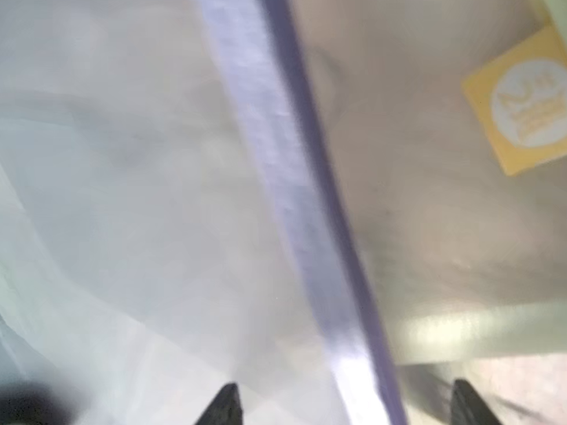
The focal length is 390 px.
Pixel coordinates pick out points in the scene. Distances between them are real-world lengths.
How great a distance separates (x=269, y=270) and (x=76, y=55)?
0.368ft

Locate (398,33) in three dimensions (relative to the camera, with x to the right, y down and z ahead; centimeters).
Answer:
(2.5, -3.6, 7.8)

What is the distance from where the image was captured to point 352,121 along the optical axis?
0.096 metres

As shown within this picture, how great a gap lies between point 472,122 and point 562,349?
5.6cm

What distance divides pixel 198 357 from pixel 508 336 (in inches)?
6.93

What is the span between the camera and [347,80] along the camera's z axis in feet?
0.301

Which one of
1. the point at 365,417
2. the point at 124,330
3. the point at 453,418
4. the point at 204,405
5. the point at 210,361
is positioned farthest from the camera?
the point at 124,330

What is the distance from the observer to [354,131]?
97 mm

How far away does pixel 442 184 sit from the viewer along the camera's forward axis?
8.9 centimetres

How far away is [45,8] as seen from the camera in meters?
0.164

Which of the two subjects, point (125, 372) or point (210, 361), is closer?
point (210, 361)

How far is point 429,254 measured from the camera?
0.330 ft

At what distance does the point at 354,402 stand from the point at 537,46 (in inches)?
4.24

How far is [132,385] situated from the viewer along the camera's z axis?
35.6cm

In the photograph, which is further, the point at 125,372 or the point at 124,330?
the point at 125,372

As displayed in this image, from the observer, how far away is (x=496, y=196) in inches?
3.21

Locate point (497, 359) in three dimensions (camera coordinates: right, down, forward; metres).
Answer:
(0.058, 0.037, 0.102)

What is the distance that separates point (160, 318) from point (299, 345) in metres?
0.111

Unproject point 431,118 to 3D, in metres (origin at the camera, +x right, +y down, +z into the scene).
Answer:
(0.034, -0.020, 0.083)

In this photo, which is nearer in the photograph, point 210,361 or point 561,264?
point 561,264

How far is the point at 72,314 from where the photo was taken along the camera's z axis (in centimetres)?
37.2

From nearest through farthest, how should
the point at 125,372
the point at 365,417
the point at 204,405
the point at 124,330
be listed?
the point at 365,417 < the point at 204,405 < the point at 124,330 < the point at 125,372

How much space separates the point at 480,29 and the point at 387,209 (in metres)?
0.048
